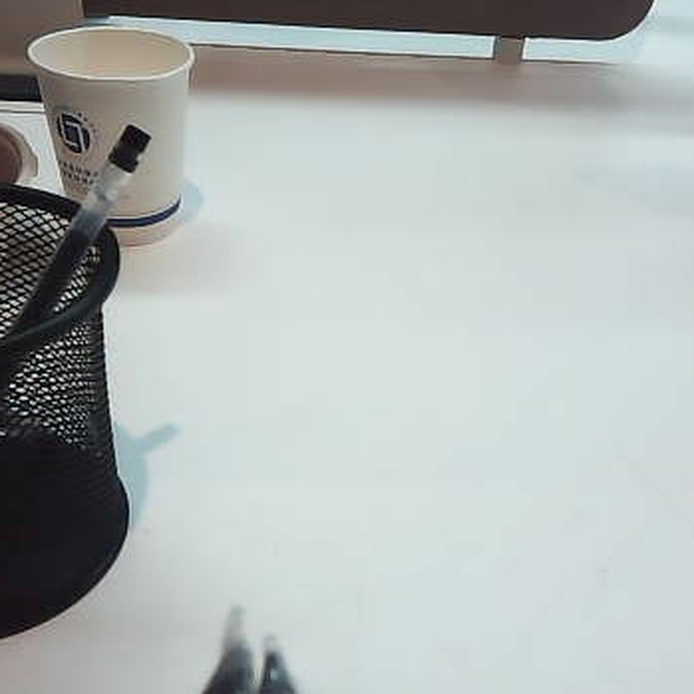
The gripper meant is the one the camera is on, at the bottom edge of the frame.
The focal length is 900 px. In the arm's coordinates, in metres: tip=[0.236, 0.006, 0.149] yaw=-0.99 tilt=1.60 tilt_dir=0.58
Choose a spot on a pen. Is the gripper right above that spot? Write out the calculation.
Pen: pixel (64, 263)
Going straight down, the gripper lands: below the picture
Offset right in the picture ≈ -0.065 m
Offset up in the picture ≈ 0.147 m
Picture right, in the arm's axes = (cos(yaw), sin(yaw)) = (cos(-0.99), sin(-0.99)) = (0.549, -0.836)
Picture up, in the arm's axes = (-sin(yaw), cos(yaw)) = (0.836, 0.549)
Move = offset right · picture right + offset up · picture up = -0.065 · (0.549, -0.836) + 0.147 · (0.836, 0.549) = (0.087, 0.135) m
Goal = tip + move = (0.236, 0.006) + (0.087, 0.135) = (0.323, 0.141) m
Length of the move = √(0.087² + 0.135²) = 0.161 m
Lined up (within 0.02 m)? 0.161 ≥ 0.02, so no
